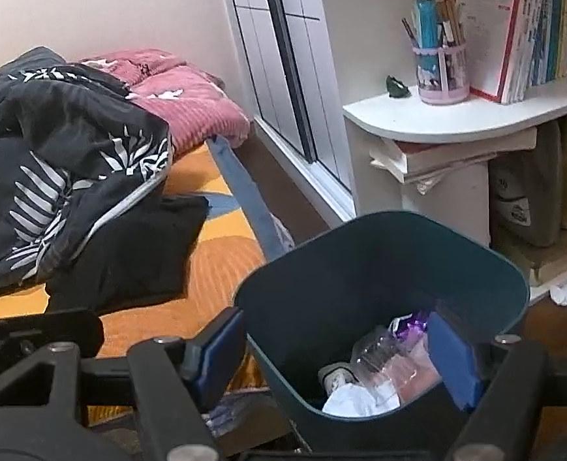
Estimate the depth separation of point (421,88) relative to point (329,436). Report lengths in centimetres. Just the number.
46.3

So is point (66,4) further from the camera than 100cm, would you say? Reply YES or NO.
YES

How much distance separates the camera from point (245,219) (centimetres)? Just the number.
67.3

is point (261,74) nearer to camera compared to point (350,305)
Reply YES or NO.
NO

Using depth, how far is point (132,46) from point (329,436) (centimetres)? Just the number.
173.0

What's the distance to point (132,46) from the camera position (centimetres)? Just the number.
171.6

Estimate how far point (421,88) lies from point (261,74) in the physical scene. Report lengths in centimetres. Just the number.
93.4

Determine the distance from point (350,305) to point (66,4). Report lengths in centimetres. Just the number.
164.4

